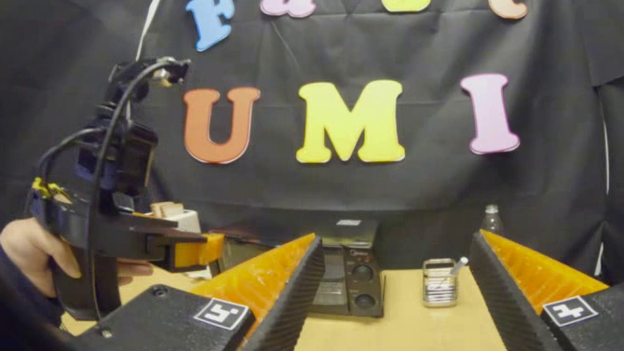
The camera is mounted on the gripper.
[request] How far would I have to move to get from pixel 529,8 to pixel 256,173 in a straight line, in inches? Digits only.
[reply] 49.0
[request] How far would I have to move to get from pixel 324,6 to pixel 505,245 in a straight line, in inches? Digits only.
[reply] 43.8
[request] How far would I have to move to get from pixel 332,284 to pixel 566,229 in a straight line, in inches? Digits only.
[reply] 32.8
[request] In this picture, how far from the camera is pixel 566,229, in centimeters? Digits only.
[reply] 74.2
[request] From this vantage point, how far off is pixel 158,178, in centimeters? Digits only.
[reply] 110.4
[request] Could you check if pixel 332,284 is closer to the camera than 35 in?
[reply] Yes.
